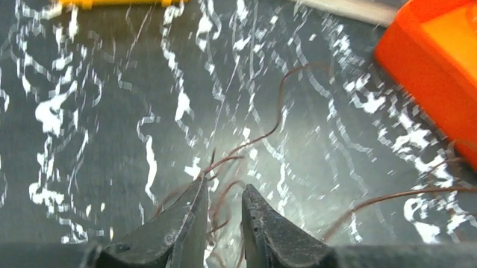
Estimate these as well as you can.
> Moving sideways at a steady speed, the orange tray at (432, 53) would exit the picture slowest by heading which way, right or left?
left
> If this photo were cropped to just its right half, would most of the orange tray at (432, 53) survive the crop?
yes
